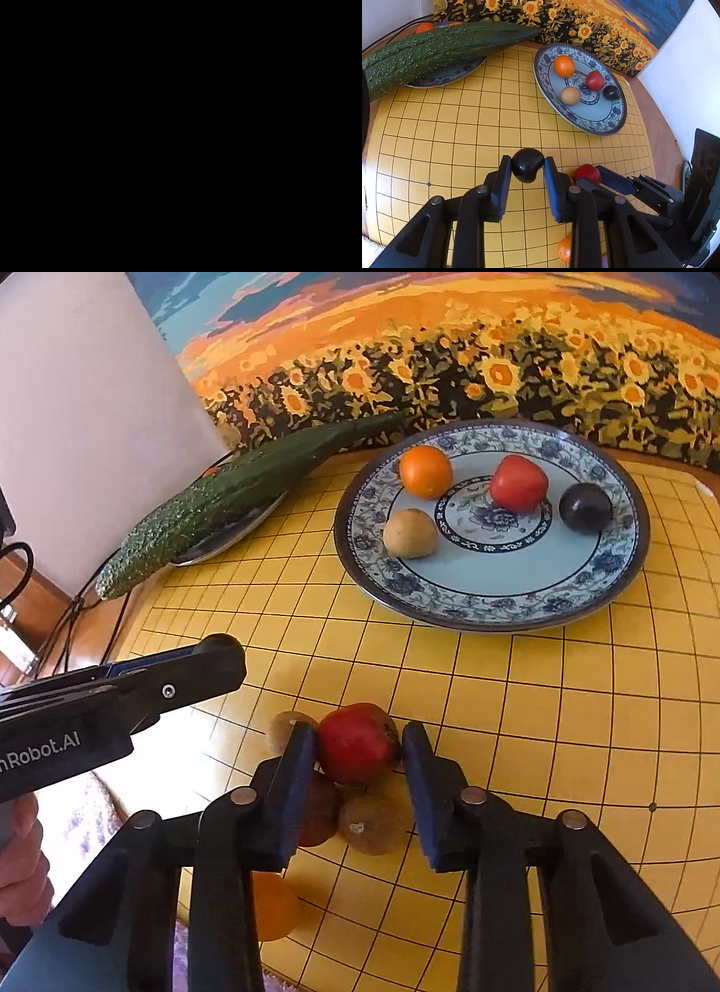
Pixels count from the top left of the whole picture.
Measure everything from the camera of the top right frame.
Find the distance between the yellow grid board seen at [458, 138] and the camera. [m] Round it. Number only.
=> 0.15
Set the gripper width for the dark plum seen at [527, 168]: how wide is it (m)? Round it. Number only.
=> 0.02
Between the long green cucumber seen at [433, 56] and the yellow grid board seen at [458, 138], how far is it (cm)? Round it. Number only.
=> 9
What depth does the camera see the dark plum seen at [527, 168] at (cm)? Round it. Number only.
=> 11
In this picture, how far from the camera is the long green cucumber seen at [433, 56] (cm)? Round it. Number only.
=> 12
